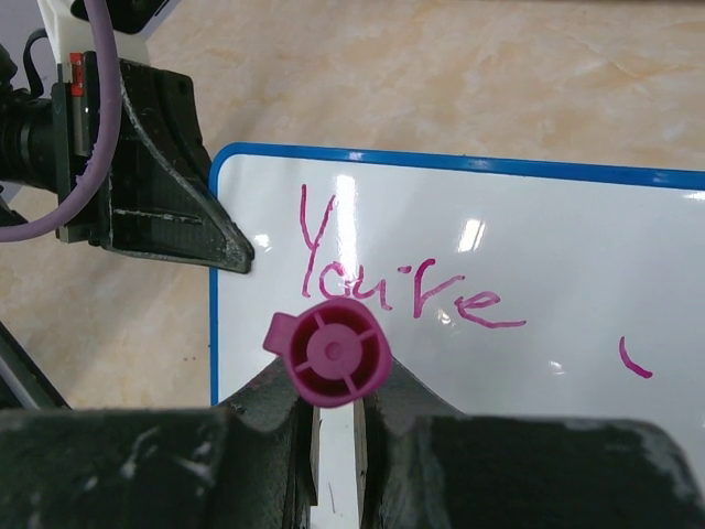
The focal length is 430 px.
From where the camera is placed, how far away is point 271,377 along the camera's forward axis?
9.7 centimetres

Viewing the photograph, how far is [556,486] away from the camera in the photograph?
0.103ft

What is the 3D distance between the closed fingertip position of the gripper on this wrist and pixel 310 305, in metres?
0.07

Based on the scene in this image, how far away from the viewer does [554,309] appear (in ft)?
0.52

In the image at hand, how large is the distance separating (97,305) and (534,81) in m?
0.43

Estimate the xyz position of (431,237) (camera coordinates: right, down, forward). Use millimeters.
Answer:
(32, -13, 178)

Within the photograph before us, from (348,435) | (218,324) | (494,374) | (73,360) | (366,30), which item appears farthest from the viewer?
(366,30)

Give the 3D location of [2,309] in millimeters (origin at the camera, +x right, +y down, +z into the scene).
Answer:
(-370, 43, 451)

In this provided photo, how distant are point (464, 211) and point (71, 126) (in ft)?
0.65

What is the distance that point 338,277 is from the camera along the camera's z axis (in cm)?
20.2

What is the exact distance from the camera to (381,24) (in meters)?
0.43

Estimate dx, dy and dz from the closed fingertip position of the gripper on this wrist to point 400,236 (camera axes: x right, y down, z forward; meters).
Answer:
(0.024, -0.034, 0.035)

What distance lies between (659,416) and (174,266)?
366 millimetres

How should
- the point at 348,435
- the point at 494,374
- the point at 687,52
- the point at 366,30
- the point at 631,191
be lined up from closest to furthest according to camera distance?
the point at 631,191
the point at 494,374
the point at 348,435
the point at 687,52
the point at 366,30

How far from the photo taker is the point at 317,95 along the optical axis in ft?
1.37

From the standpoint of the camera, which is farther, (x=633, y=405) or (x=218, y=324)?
(x=218, y=324)

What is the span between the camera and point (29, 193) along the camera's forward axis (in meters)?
0.52

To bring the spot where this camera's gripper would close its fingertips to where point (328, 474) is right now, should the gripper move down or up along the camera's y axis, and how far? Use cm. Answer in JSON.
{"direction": "down", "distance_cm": 8.9}

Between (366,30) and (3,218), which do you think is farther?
(366,30)

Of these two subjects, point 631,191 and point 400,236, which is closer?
point 631,191

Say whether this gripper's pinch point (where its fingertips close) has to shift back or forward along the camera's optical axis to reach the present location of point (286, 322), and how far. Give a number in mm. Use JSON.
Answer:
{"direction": "back", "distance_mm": 76}

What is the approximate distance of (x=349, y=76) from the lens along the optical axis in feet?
1.36

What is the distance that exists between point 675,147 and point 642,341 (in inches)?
8.22

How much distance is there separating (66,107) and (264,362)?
162 mm

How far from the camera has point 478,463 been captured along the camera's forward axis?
33 millimetres

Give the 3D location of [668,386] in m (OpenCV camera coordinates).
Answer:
(0.107, 0.040, 0.145)

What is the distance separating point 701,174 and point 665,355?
0.196ft
